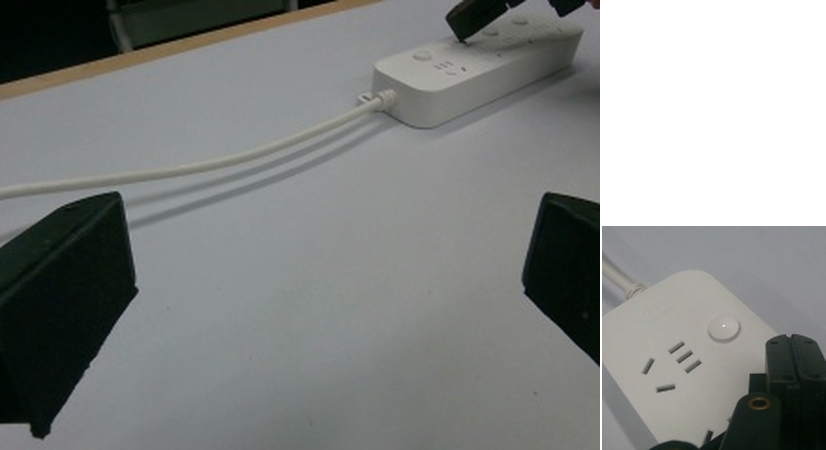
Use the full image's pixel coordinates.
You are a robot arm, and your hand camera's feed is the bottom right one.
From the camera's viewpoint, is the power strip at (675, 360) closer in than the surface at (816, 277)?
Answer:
Yes.
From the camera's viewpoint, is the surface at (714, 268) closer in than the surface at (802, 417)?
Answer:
No.
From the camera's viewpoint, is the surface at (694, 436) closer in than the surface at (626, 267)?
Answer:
Yes.
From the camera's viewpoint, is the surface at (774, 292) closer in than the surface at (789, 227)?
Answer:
Yes.
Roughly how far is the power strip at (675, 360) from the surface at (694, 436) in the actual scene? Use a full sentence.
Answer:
The power strip at (675, 360) and the surface at (694, 436) are 0.034 m apart.
